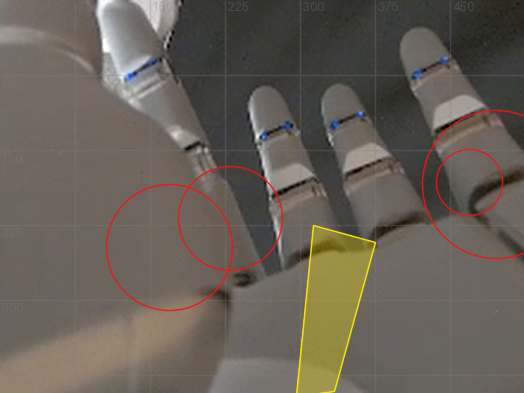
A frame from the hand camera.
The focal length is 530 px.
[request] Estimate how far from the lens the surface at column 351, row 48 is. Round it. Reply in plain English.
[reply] 24in, roughly.
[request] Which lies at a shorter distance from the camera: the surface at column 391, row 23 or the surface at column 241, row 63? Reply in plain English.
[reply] It looks like the surface at column 391, row 23 is nearer.
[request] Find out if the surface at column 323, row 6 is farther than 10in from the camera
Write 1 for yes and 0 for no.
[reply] 1
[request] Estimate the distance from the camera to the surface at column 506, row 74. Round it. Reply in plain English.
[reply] Looks like 19in.
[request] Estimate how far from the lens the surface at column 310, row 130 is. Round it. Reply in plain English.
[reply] About 26in.
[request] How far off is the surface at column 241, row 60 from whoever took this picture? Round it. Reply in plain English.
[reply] 30in or so.
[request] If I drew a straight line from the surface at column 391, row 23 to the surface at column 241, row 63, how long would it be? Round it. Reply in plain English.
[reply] Somewhere around 10in.
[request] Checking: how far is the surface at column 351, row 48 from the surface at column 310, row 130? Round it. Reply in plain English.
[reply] Estimated: 4in.
